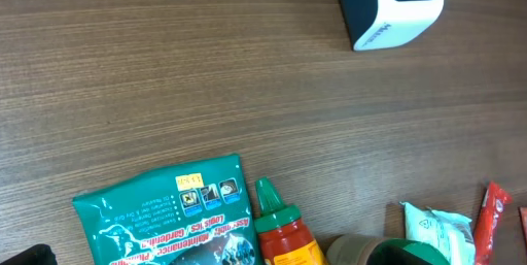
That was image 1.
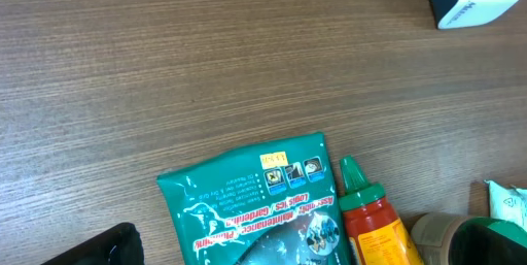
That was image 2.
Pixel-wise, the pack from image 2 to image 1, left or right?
Left

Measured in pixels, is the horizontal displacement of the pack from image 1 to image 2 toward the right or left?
Right

